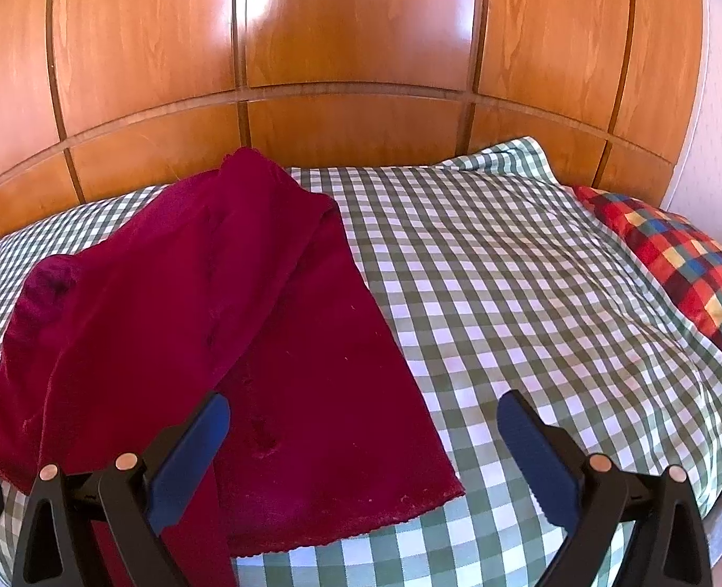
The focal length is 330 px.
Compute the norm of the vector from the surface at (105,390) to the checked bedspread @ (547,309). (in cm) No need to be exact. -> roughly 39 centimeters
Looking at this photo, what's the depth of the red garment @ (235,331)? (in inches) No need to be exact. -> roughly 9 inches
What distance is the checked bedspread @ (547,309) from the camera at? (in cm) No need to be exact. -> roughly 30 centimeters
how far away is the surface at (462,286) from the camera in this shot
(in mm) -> roughly 317 millimeters
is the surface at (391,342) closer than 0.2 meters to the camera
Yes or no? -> no
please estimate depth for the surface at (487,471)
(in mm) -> roughly 175 millimeters
